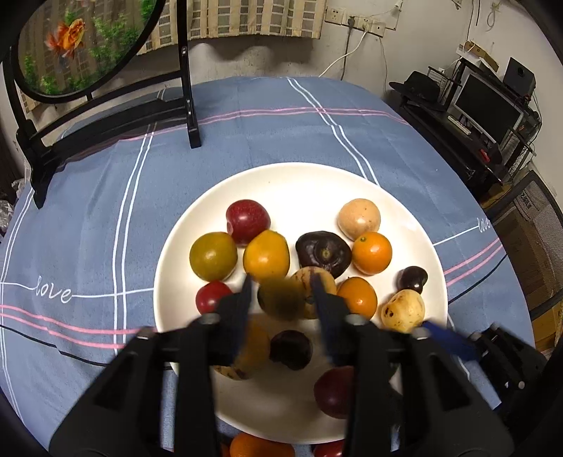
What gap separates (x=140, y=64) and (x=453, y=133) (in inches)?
53.57

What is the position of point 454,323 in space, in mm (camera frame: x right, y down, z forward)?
(187, 109, 158)

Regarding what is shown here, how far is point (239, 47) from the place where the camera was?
68.3 centimetres

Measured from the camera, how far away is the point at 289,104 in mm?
354

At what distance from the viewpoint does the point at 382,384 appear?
0.043 meters

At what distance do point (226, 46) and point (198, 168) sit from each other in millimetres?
792

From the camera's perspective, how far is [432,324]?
0.115 metres

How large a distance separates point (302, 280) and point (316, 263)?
2.9 cm

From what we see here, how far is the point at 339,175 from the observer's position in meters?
0.225

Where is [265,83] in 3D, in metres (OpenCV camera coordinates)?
(-0.035, -0.314, 0.411)

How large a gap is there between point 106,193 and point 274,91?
0.359 meters

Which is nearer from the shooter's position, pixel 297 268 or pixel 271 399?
pixel 271 399

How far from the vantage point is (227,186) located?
7.93 inches

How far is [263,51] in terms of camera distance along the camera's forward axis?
0.722 metres

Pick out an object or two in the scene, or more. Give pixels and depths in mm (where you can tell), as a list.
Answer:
- blurred olive-green fruit (282, 301): 140 mm
- dark purple fruit (323, 252): 174 mm
- round goldfish panel (88, 44)
- white plate (211, 196): 192 mm
- red plum (248, 221): 173 mm

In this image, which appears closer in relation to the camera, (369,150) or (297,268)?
(297,268)

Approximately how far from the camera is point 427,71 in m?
0.861

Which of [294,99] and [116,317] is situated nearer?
[116,317]
